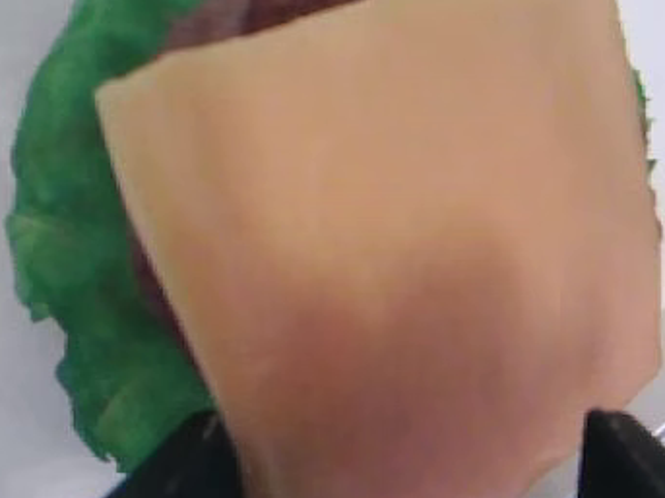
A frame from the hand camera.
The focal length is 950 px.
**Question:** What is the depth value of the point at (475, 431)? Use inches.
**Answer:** 5.0 inches.

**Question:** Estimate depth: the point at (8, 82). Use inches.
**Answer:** 6.3 inches.

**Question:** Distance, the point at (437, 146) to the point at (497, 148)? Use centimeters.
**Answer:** 1.0 centimeters.

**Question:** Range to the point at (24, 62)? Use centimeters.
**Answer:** 16.0 centimeters.

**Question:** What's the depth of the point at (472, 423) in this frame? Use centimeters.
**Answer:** 12.7 centimeters.

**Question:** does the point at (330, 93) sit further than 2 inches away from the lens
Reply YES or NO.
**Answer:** YES.

